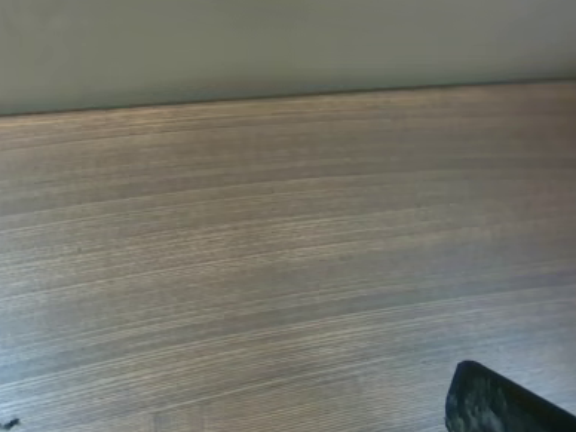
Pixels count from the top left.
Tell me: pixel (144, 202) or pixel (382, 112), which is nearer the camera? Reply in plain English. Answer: pixel (144, 202)
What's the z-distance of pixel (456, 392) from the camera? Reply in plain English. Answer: Close to 99 mm.
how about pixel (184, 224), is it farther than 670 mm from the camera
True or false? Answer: false
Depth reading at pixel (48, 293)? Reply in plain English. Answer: I'd estimate 377 mm.
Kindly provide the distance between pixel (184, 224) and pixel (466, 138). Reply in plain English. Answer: Around 324 mm.
